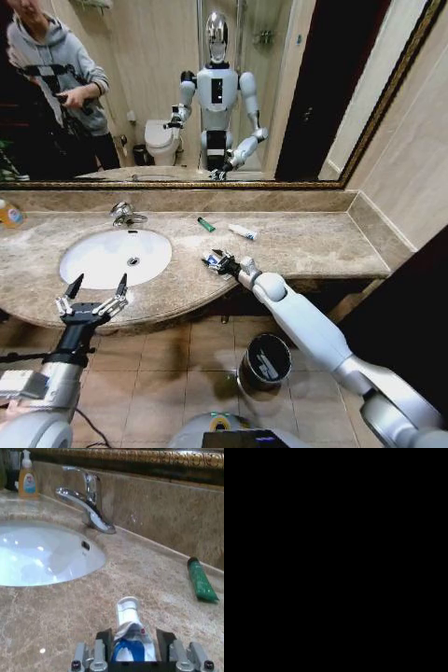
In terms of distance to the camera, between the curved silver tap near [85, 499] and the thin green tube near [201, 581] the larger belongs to the curved silver tap.
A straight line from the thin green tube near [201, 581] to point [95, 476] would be 37.8 cm long.
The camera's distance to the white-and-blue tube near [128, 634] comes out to 19.1 cm.
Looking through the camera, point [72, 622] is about 24.6 cm away.
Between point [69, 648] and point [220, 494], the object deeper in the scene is point [220, 494].
